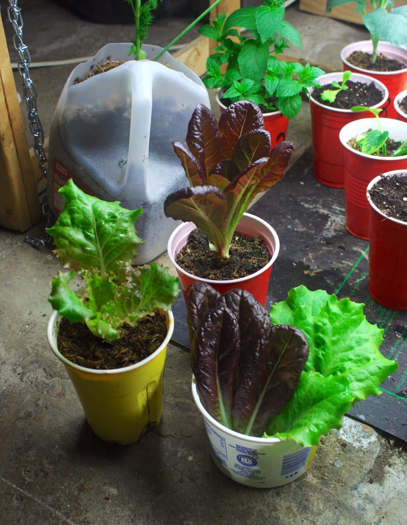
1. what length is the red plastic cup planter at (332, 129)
My estimate is 13.2cm.
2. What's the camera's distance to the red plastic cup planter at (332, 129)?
Maybe 86.4cm.
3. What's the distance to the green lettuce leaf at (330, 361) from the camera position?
It's 56.2cm away.
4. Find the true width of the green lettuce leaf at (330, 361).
Looks like 9.7cm.
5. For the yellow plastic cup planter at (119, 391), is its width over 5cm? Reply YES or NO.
YES
